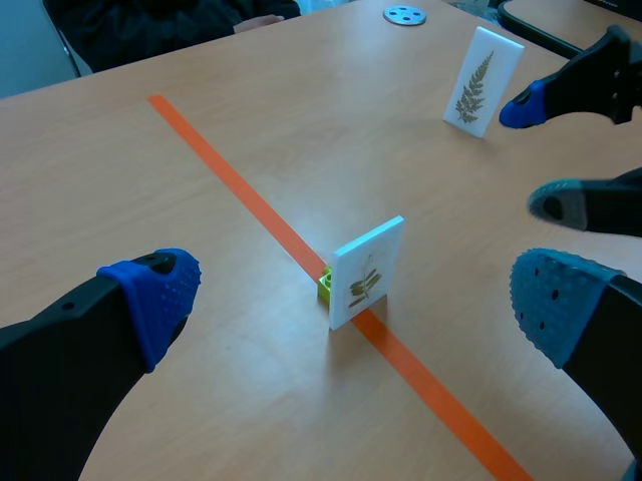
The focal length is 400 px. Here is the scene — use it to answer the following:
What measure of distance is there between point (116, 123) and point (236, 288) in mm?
279

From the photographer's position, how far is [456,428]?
0.279 metres

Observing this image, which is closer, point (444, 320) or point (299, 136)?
point (444, 320)

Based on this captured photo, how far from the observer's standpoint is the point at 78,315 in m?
0.073

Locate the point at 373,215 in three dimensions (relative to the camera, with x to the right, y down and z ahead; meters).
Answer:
(0.050, -0.033, 0.398)

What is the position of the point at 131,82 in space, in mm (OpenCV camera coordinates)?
(-253, -219, 515)

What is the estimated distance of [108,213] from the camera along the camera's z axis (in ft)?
1.243

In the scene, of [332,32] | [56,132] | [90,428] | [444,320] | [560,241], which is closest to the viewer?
[90,428]

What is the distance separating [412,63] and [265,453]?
1.825 feet

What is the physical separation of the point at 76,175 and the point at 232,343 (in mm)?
259

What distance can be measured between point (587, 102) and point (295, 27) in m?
0.503

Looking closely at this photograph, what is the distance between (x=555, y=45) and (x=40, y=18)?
3.277ft

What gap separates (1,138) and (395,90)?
47.9cm

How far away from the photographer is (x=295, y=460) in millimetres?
261

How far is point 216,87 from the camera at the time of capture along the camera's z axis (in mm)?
519

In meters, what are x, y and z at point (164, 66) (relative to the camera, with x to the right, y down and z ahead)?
(-0.223, -0.254, 0.544)

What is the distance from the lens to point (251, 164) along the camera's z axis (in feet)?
1.416

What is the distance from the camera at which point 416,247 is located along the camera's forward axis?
1.236ft

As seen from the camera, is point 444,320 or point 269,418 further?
point 444,320

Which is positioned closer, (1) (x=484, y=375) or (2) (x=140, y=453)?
(2) (x=140, y=453)

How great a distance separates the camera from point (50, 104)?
0.477m

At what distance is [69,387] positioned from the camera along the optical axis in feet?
0.233

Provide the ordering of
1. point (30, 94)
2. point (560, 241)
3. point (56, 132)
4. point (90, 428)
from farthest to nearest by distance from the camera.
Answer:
point (30, 94) > point (56, 132) > point (560, 241) > point (90, 428)
